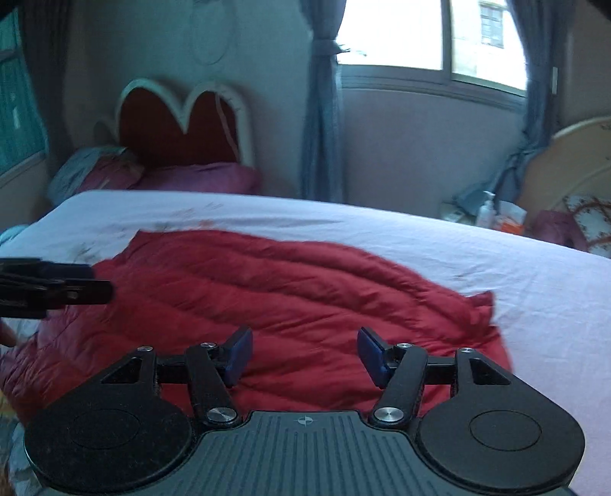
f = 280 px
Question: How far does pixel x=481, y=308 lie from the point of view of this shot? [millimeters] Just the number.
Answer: 228

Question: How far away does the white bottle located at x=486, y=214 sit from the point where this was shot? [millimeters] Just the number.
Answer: 903

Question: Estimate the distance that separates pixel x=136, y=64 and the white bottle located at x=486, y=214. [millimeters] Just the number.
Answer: 2020

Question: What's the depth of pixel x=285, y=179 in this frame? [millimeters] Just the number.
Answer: 1352

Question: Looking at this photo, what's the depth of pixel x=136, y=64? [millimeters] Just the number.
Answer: 1182

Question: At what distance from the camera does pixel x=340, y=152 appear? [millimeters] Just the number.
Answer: 1106

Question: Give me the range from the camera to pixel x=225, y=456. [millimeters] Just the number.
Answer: 44

